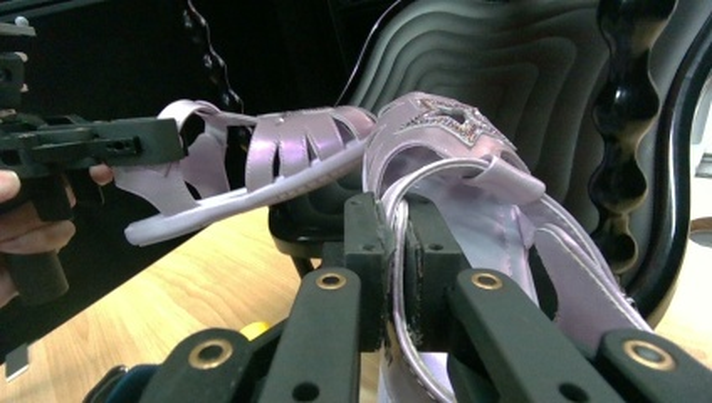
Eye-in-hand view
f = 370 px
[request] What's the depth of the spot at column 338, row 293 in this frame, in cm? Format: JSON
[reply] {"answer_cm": 6.7}
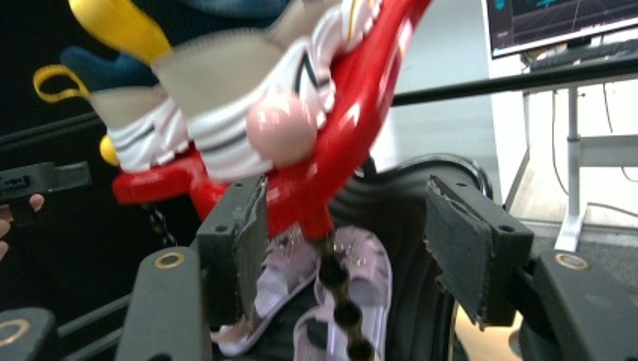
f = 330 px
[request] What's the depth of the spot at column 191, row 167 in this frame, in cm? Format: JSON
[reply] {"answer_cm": 22.3}
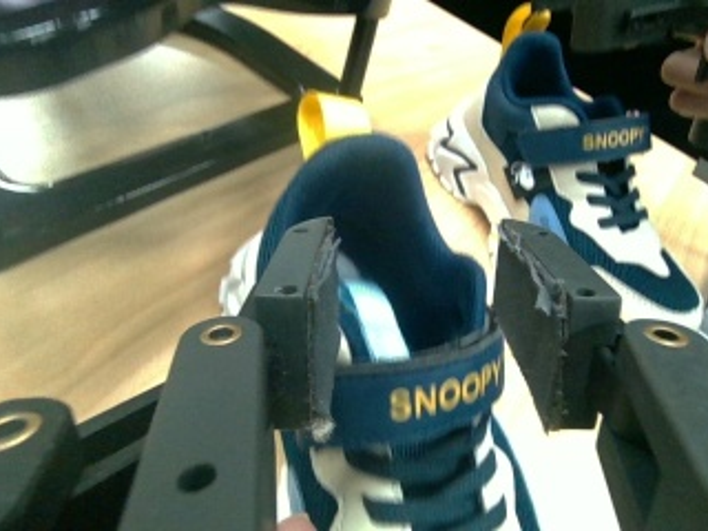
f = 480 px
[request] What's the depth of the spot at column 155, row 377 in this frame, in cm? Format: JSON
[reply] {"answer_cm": 20.4}
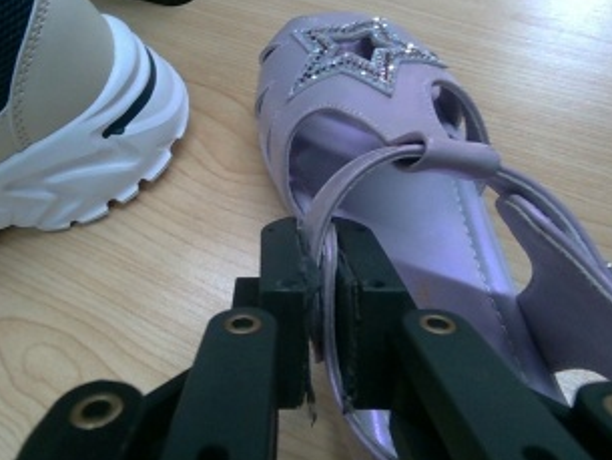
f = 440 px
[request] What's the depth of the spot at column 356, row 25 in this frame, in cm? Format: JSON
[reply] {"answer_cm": 12.6}
